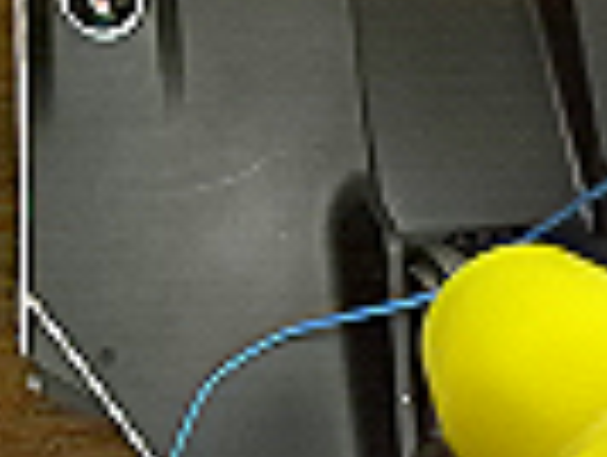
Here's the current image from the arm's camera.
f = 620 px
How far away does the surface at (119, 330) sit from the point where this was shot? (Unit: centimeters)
39.2 cm
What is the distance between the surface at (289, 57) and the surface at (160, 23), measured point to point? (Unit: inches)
3.6 in
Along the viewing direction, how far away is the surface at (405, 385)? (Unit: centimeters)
36.8 cm
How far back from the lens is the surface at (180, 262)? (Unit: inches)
16.0 in
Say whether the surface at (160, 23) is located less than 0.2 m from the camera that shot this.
No
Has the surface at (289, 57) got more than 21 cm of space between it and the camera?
Yes
